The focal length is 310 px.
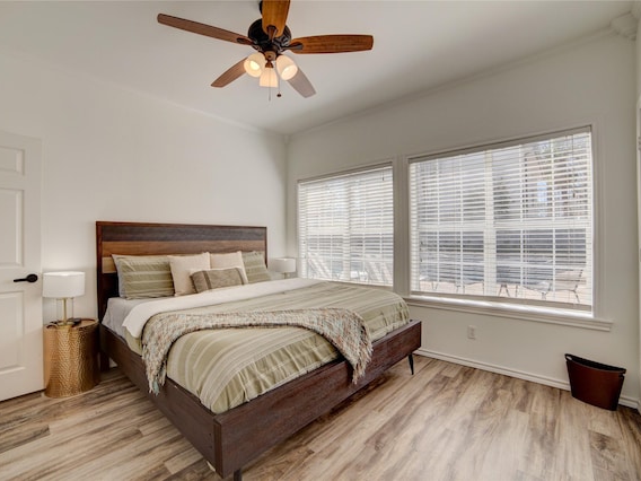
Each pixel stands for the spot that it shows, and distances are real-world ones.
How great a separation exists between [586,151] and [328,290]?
8.12 ft

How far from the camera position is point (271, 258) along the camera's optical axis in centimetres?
461

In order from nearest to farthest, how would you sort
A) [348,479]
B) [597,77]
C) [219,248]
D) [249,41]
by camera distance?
[348,479] < [249,41] < [597,77] < [219,248]

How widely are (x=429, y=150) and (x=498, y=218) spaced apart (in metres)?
0.98

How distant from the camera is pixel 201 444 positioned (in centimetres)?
152

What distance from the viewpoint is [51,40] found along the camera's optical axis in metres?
2.38

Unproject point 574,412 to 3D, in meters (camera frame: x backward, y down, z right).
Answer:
(-2.30, 1.24, 1.82)

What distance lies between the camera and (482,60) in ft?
9.30

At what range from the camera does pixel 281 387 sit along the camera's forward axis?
166cm

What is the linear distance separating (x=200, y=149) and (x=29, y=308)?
2.30m

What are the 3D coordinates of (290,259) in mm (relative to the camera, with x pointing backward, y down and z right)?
(-4379, 262, -430)

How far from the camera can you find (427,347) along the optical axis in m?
3.40

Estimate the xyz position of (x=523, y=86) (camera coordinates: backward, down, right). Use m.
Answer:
(-2.86, -1.38, 1.81)

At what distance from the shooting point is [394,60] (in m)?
2.79

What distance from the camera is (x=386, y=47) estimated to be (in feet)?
8.54

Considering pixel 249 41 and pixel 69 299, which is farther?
pixel 69 299

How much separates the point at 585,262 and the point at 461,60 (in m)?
2.02

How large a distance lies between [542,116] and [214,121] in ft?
11.4

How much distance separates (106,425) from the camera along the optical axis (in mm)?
2094

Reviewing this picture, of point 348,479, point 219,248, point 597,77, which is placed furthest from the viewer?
point 219,248

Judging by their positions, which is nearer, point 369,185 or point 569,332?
point 569,332

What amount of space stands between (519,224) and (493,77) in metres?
1.41
